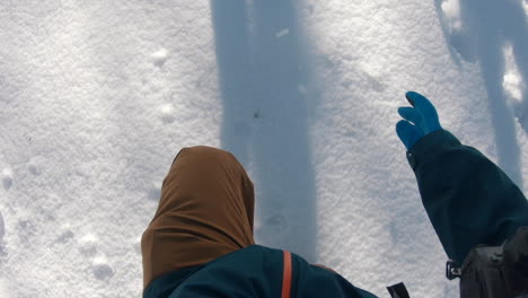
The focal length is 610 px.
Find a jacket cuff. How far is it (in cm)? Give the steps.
Location: (431, 147)
Endpoints: (407, 159), (454, 136)
Size in pixels = √((454 − 407)² + (159 − 136)²) = 52 px
True size ≈ 11.4 cm
Distance from the camera = focal length × true size ÷ size in pixels = 610 × 11.4 ÷ 52 = 133.7 cm
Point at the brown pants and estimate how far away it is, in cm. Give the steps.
Location: (199, 212)
Endpoints: (144, 288), (235, 158)
Size in pixels = √((235 − 144)² + (288 − 158)²) = 159 px
True size ≈ 36.3 cm
Distance from the camera = focal length × true size ÷ size in pixels = 610 × 36.3 ÷ 159 = 139.3 cm
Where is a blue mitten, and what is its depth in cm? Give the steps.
Location: (416, 120)
Endpoints: (407, 149), (424, 96)
Size in pixels = √((424 − 407)² + (149 − 96)²) = 56 px
True size ≈ 14.2 cm
Distance from the camera = focal length × true size ÷ size in pixels = 610 × 14.2 ÷ 56 = 154.7 cm
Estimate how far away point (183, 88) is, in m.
1.81
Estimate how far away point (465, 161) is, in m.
1.28
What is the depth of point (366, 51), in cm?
180.0
